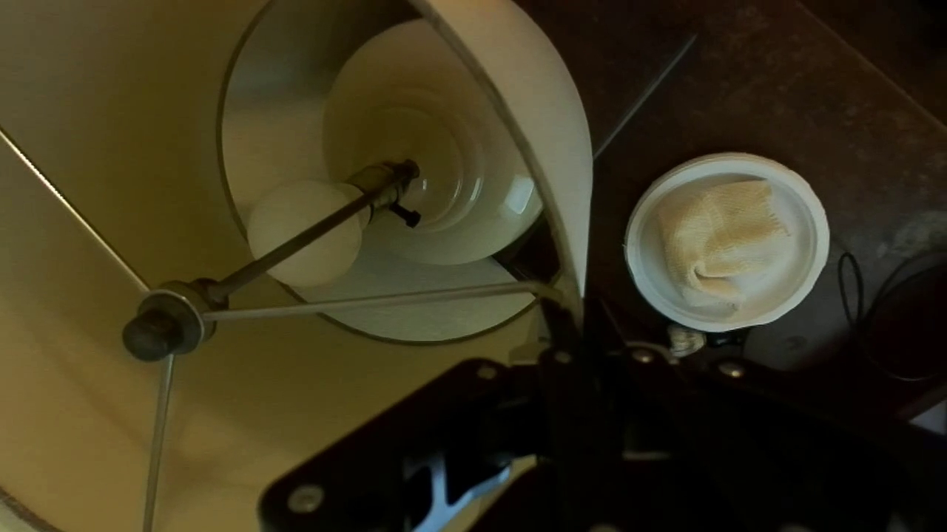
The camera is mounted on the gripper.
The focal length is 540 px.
<question>If the camera swivels sideways, in which direction, left or right, is the cream cloth near (x=725, y=233) lost before it is ever centred?
(a) left
(b) right</question>
<answer>a</answer>
<question>Assuming x increases rightward, does the cream cloth near (x=725, y=233) have a smaller x-coordinate than the image's centre pixel?
(a) yes
(b) no</question>
<answer>b</answer>
<question>Want the white plate near (x=777, y=287) closer to the image centre? Push it from which side, right or left?
(a) left
(b) right</question>
<answer>b</answer>
